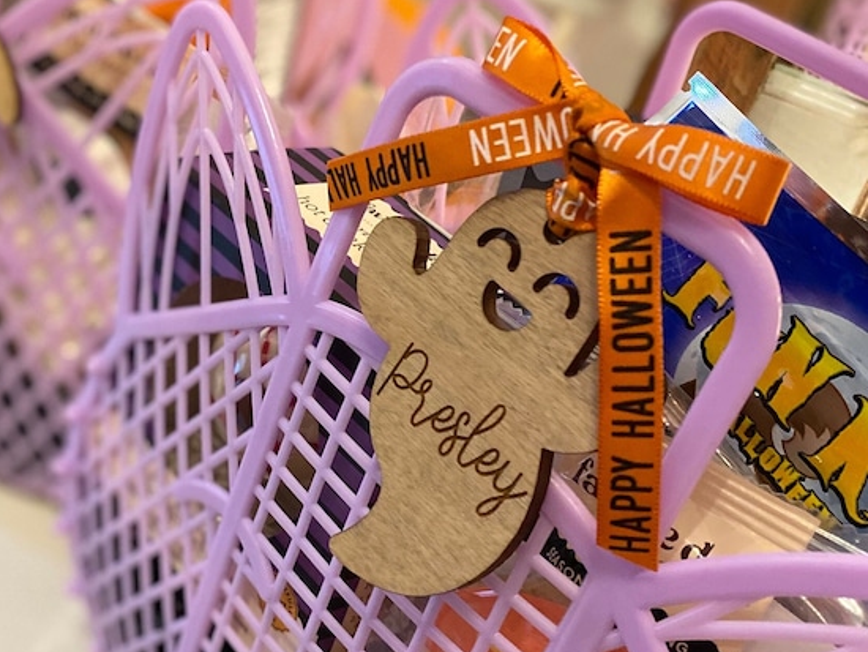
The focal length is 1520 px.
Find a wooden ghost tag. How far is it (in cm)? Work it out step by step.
Location: (471, 390)
Edge pixels: (423, 592), (518, 194)
Size in pixels = √((518 − 423)² + (592 − 194)²) = 409 px
Actual size ≈ 8.5 cm
Depth = focal length × actual size ÷ size in pixels = 1520 × 8.5 ÷ 409 = 31.6 cm
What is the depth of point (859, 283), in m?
0.341
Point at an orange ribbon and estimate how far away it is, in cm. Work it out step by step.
Location: (617, 221)
Edge pixels: (508, 18), (655, 567)
Size in pixels = √((655 − 508)² + (567 − 18)²) = 568 px
Actual size ≈ 11.1 cm
Depth = focal length × actual size ÷ size in pixels = 1520 × 11.1 ÷ 568 = 29.7 cm
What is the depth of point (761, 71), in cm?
40.2
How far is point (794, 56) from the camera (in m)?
0.411
